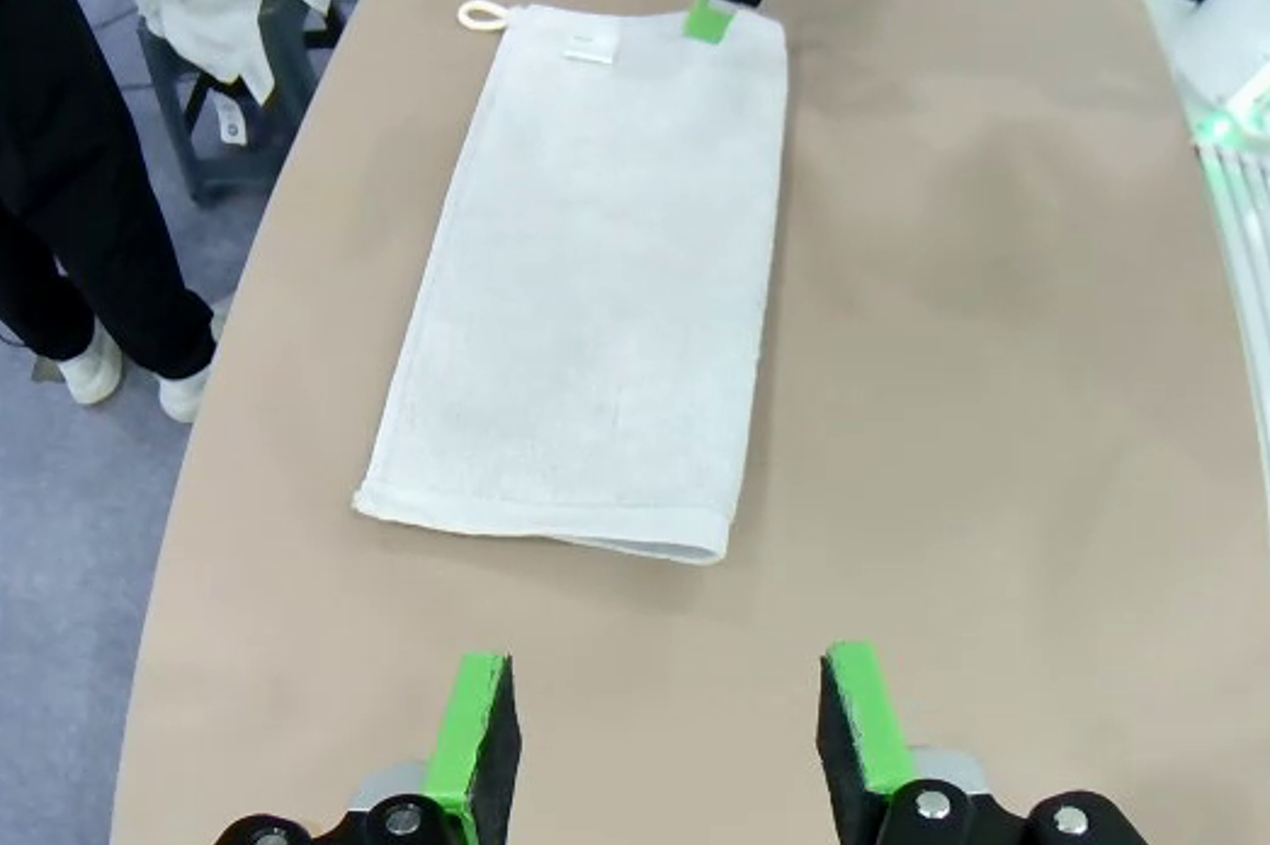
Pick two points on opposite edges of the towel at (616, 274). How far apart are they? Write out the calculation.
Physical size ≈ 17.9 cm
Edges: (433, 249), (765, 295)
Size in the image = sqrt((765 - 433)^2 + (295 - 249)^2) = 335 px
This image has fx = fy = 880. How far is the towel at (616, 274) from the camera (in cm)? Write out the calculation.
Distance = focal length * physical size / size in the image = 880 * 17.9 / 335 = 47.0 cm
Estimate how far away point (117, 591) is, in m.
1.225
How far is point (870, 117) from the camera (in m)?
0.508
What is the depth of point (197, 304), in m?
1.194
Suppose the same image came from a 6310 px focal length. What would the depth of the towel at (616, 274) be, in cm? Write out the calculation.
Distance = focal length * physical size / size in the image = 6310 * 17.9 / 335 = 337.2 cm
